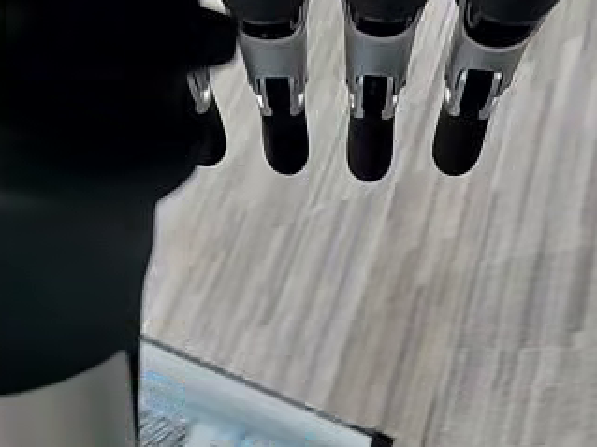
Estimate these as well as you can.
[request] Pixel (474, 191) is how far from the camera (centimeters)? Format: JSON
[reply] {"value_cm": 111.5}
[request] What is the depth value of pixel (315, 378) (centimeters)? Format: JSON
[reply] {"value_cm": 119.4}
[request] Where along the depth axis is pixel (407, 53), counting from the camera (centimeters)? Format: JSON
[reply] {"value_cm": 16.4}
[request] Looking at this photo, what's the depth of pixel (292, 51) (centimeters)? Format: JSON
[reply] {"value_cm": 16.1}
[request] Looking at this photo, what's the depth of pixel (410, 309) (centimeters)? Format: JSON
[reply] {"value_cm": 107.8}
